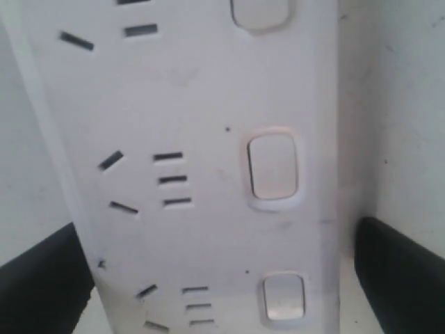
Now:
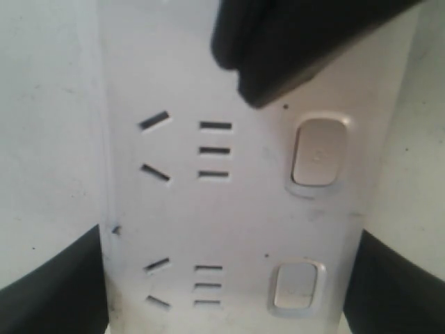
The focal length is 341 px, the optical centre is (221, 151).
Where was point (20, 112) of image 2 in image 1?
[37, 209]
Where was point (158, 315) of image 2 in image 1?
out of view
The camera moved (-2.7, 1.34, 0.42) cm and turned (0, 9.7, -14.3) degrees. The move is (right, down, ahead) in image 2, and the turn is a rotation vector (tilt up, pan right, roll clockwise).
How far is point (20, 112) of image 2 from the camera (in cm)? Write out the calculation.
In image 1: (37, 209)
Lens distortion: small
Corrected for the turn = (37, 209) rotated by (0, -9.7, 14.3) degrees = (-56, 155)
Parallax in x = -56 - 20 = -76 px
Pixels from centre = -56 - 221 = -277 px
Depth = (focal length × move right - pixels from centre × move ahead) / parallax = (341 × (-2.7) - (-277) × 0.42) / (-76) = (-920.7 - (-116.34)) / (-76) = -804.36 / (-76) = 10.6 cm
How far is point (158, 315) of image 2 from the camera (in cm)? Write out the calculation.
In image 1: out of view, so can't triangulate
Depth ≈ 8.8 cm
